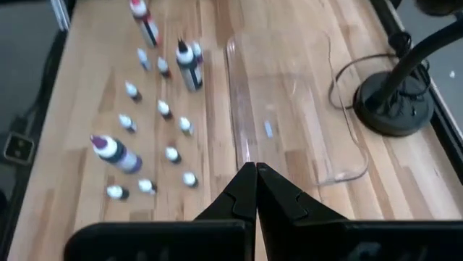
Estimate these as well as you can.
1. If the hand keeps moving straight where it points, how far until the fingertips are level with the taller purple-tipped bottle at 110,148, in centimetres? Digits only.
19.7
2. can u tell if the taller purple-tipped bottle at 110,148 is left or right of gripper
left
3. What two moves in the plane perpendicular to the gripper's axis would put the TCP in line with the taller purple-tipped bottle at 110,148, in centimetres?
18.4 left and 8.1 down
